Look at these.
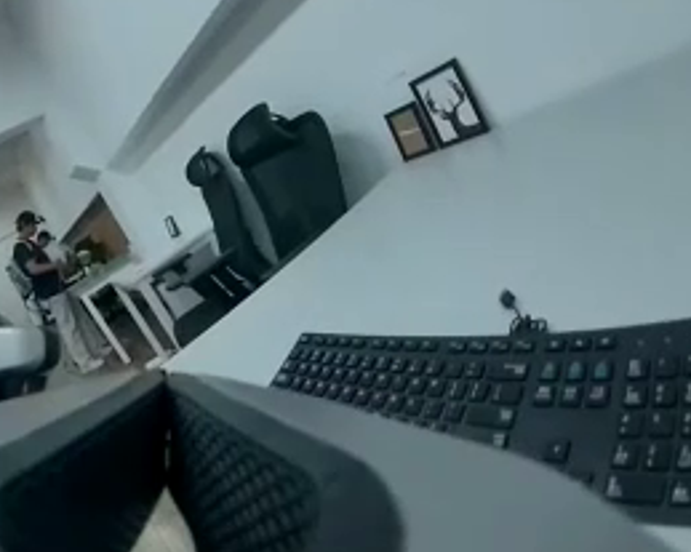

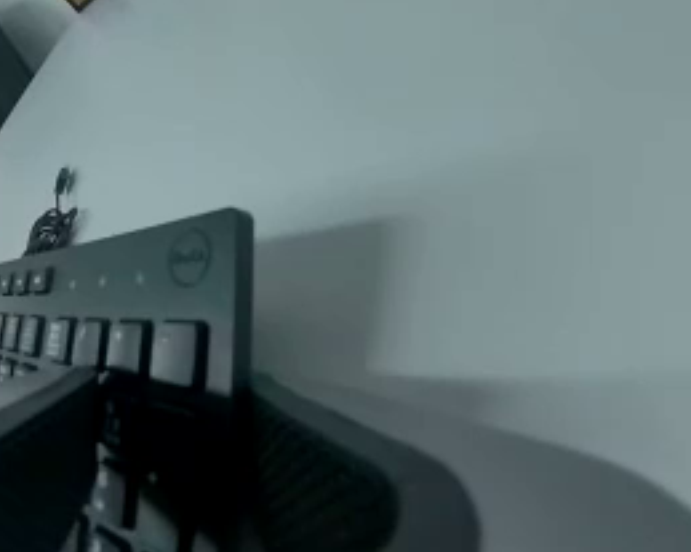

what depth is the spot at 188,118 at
20 centimeters
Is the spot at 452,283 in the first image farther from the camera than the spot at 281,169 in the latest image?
yes
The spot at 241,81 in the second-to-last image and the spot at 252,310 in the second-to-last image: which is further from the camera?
the spot at 241,81 in the second-to-last image
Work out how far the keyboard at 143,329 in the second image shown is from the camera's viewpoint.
10 centimeters
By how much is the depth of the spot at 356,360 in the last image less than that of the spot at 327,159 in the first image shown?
114 centimeters
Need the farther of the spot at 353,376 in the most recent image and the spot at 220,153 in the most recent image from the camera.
the spot at 220,153 in the most recent image
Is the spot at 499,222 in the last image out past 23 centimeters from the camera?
no
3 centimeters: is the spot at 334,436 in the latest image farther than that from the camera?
yes
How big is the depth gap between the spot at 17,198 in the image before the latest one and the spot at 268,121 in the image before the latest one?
245 centimeters
